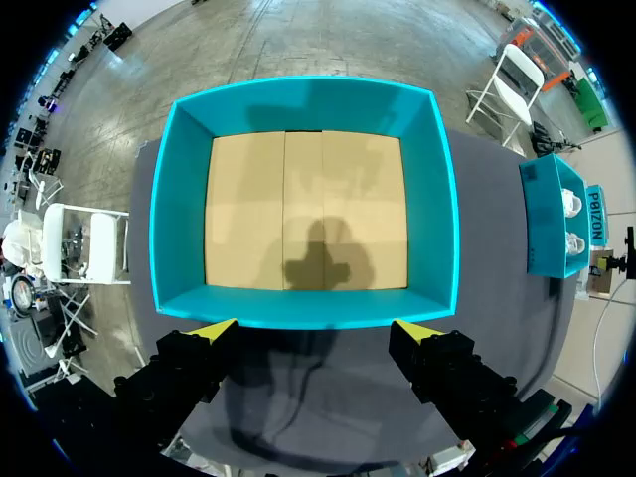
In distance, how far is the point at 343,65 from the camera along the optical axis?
1102 mm

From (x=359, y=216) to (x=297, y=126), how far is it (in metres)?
0.188

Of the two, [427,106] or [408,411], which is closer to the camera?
[427,106]

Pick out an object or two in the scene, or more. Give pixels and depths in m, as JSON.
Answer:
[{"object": "empty box", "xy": [297, 307], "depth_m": 0.251}]

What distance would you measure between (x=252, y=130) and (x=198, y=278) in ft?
0.909

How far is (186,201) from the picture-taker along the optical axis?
0.911 ft

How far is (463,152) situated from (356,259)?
1.122 ft

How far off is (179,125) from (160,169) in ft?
0.264

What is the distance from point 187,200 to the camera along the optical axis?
279 mm

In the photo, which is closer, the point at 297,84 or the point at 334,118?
the point at 297,84

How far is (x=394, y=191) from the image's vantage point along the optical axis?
0.338 m

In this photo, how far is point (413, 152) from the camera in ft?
0.949

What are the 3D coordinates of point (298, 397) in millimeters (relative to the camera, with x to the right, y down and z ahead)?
(-36, 312, 344)

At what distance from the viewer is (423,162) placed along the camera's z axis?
0.864 ft

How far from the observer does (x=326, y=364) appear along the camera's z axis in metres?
0.344

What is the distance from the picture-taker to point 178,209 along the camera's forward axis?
0.256 meters

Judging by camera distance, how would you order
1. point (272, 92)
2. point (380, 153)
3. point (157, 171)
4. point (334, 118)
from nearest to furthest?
point (157, 171)
point (272, 92)
point (334, 118)
point (380, 153)

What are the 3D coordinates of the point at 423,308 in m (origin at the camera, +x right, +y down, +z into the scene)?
(0.130, 0.079, 0.222)
